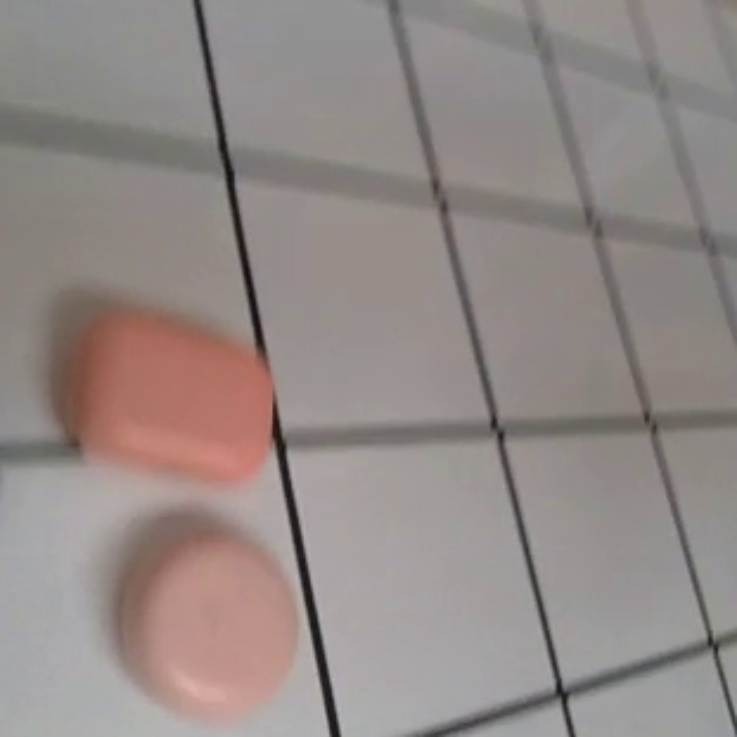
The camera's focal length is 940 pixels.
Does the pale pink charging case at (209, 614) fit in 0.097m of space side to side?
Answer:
yes
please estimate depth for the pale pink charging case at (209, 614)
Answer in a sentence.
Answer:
Relative to the camera, the pale pink charging case at (209, 614) sits at a depth of 0.254m.
